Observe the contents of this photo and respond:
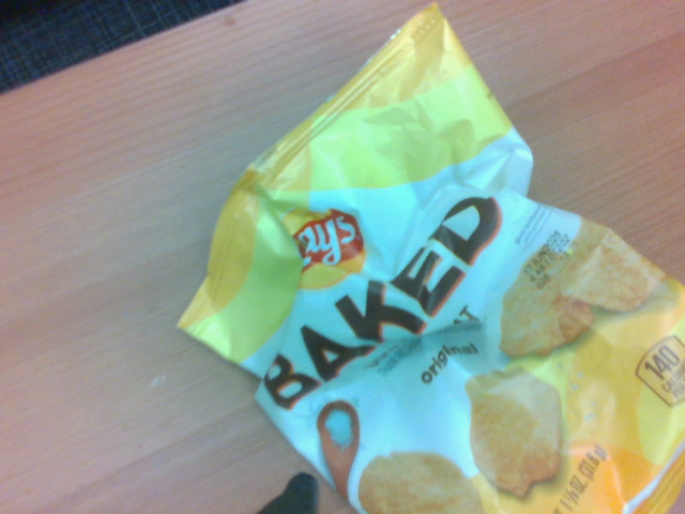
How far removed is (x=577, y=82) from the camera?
0.31 meters

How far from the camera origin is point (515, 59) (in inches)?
12.09

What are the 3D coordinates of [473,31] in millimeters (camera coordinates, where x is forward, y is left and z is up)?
(307, -61, 103)

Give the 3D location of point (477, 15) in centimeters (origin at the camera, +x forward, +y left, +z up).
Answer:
(30.8, -6.3, 11.1)

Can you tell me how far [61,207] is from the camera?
0.27m

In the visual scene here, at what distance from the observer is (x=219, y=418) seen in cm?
26.7

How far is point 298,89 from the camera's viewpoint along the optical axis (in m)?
0.29

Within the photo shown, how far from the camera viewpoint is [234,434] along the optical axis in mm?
267

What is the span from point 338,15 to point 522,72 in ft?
0.29

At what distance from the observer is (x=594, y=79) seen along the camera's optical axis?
12.16 inches

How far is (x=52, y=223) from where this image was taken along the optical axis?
0.27 meters
